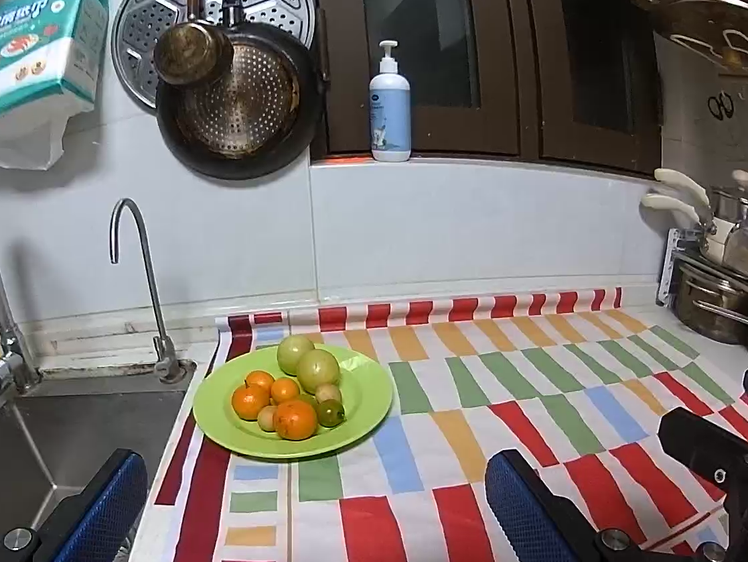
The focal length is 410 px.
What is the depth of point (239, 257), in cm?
59.6
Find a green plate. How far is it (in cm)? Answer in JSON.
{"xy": [363, 380], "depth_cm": 47.4}
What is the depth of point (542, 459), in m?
0.340
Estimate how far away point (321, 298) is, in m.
0.630
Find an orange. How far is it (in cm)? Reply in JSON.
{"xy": [296, 419], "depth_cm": 37.7}
